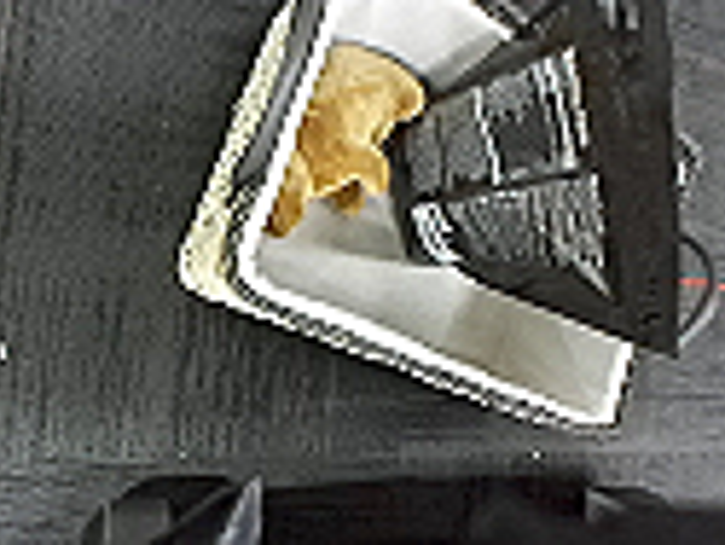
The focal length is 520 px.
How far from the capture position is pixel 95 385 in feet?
1.452

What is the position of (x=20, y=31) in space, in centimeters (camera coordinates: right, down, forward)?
(-28.5, -20.1, 41.5)

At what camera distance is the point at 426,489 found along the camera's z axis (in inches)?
23.64

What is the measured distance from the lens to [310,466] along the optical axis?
0.536 m

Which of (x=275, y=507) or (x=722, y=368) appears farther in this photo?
(x=722, y=368)

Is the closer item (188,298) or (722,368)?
(188,298)

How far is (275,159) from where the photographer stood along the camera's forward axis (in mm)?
322

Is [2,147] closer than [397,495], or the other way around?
[2,147]

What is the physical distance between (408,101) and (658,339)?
26.9 cm

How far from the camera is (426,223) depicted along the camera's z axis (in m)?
0.507

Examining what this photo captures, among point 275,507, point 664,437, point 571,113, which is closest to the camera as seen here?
point 571,113

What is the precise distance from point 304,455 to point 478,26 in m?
0.426

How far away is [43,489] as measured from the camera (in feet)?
1.391

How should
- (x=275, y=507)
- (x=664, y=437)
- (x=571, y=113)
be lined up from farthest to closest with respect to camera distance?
(x=664, y=437), (x=275, y=507), (x=571, y=113)

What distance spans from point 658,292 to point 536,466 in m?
0.420

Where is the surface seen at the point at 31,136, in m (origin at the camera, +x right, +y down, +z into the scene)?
(-0.278, -0.115, 0.419)

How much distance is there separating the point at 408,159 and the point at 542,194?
0.466 ft

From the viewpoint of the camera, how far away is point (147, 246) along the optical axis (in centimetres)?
46.2

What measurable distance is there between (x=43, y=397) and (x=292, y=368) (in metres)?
0.227

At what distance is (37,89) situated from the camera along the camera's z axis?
1.381 ft

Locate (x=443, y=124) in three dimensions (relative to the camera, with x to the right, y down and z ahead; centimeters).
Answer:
(6.9, -12.6, 45.4)

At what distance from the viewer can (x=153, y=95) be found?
0.462m

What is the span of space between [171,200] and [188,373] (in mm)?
164
